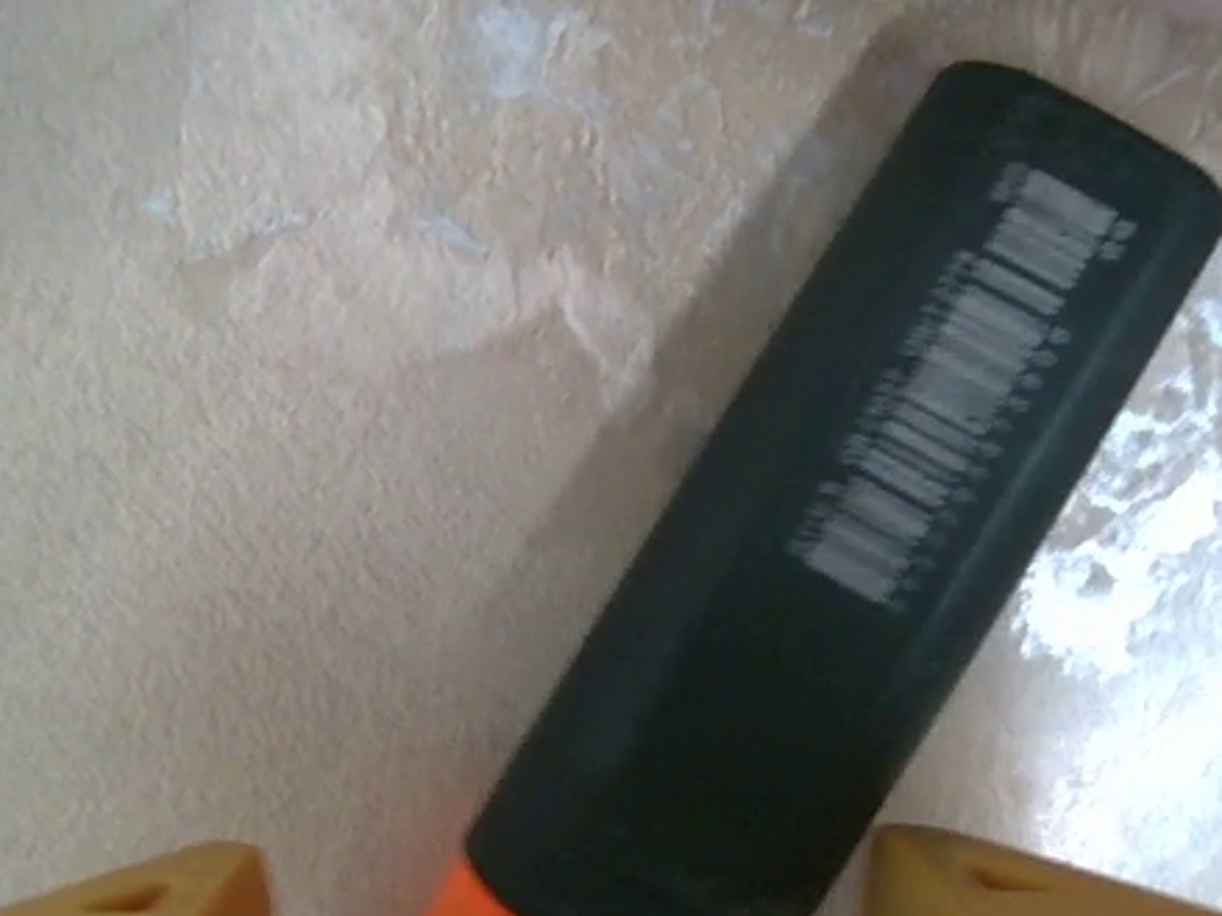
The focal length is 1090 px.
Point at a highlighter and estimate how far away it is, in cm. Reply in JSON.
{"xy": [842, 547], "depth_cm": 8.0}
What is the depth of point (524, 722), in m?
0.097
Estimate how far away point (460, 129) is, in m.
0.089
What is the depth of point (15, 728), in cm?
10.1
